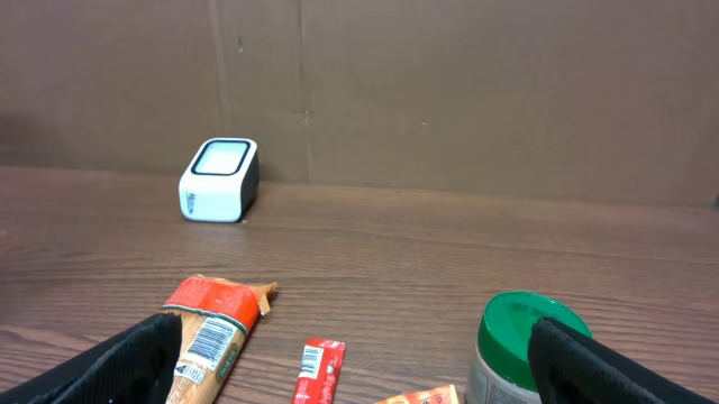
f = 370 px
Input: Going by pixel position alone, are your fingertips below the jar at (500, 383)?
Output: No.
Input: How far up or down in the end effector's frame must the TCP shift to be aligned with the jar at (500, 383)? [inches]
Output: You'd move 4.9 inches down.
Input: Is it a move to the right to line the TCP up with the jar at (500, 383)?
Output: Yes.
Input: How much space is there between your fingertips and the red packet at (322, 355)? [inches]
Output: Around 9.0 inches to the red packet at (322, 355).
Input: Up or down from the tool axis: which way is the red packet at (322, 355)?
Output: It's down in the gripper's frame.
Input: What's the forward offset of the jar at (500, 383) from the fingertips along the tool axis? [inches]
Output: About 3.4 inches.
